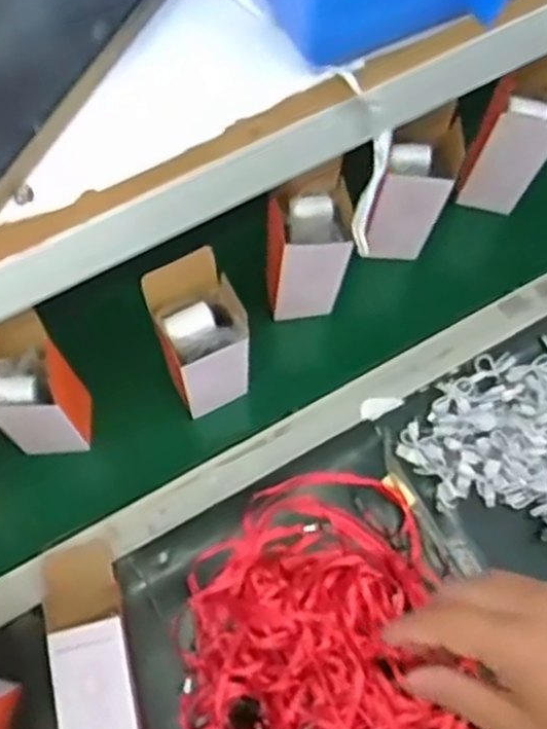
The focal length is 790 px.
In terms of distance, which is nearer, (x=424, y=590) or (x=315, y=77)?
(x=315, y=77)

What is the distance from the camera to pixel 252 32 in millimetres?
307

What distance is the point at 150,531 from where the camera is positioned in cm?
76.6

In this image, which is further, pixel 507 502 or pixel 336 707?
pixel 507 502

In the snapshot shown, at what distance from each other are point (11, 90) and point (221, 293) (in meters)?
0.372

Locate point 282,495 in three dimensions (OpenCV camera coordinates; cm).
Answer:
(0.8, 12.1, 76.6)

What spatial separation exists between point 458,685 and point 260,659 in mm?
277

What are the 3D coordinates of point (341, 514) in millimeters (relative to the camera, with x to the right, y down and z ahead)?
(64, 140, 773)

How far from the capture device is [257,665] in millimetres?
705

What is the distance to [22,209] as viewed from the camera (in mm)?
277

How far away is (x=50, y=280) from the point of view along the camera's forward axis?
0.328 metres

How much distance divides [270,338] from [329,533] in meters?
0.239

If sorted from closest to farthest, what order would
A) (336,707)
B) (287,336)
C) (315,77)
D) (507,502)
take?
(315,77)
(336,707)
(507,502)
(287,336)

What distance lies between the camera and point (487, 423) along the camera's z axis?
785 mm

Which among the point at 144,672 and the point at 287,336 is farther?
the point at 287,336

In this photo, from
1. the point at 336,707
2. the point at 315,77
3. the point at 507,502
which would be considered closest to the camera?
the point at 315,77

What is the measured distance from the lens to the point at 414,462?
2.583ft

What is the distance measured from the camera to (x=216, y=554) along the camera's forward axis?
0.759m

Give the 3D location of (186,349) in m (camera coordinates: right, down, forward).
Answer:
(-0.071, -0.014, 0.645)

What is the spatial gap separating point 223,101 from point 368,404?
1.776 feet

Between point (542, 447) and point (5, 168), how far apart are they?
2.041 ft

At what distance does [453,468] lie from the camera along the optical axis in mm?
780

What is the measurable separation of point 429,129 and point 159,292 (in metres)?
0.296
